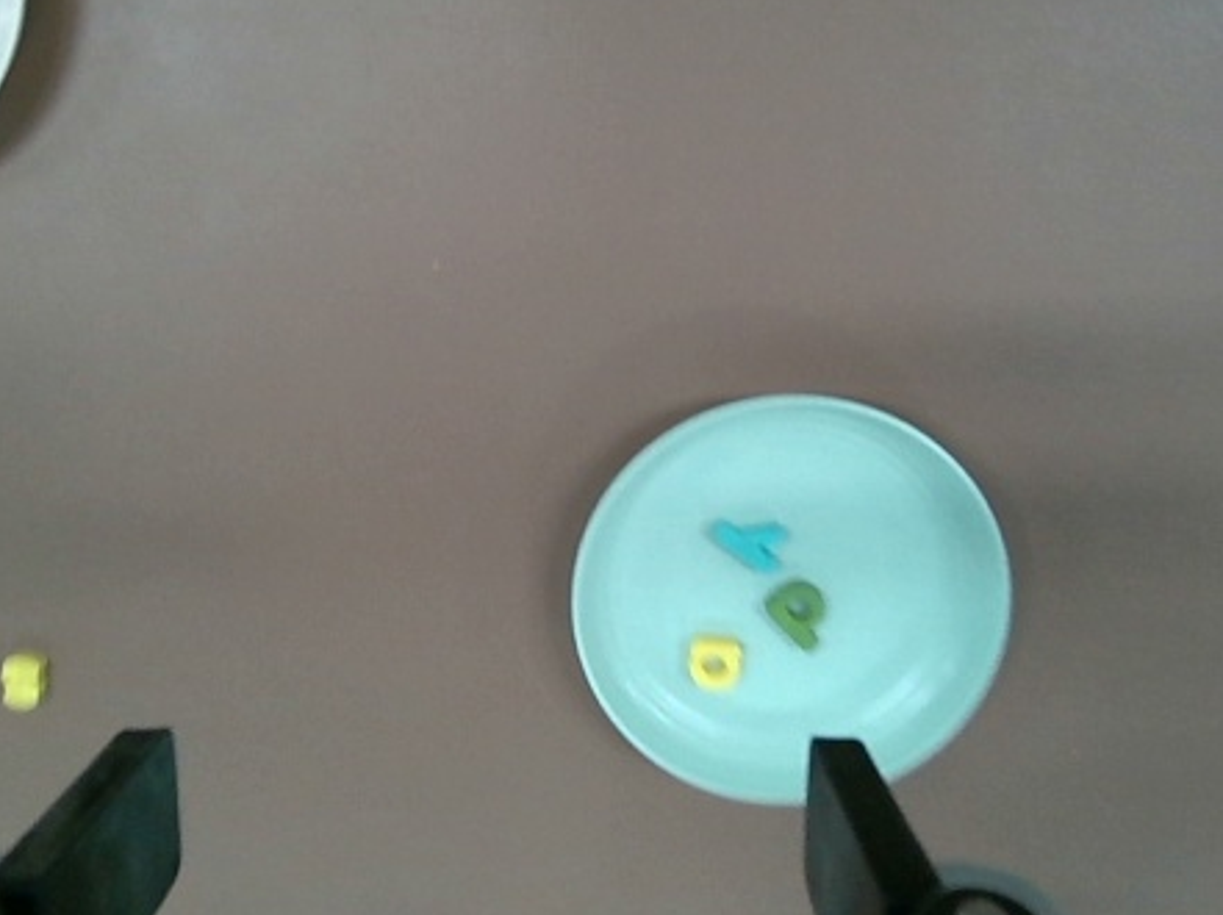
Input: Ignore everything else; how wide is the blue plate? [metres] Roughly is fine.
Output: 0.20m
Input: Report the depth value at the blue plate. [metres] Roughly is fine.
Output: 0.51m
